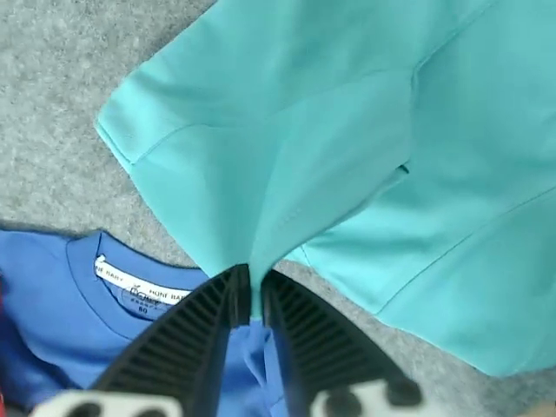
The distance between the camera and pixel (130, 373) comes out to 8 cm.
Pixel (521, 158) appears at a camera distance of 21 cm.
When pixel (97, 325) and pixel (513, 280) are compared by distance to the camera, the closer is pixel (513, 280).
Depth-wise, of pixel (129, 367) and pixel (498, 292), the nearer is pixel (129, 367).
The camera depth at pixel (514, 378) is 24 cm.
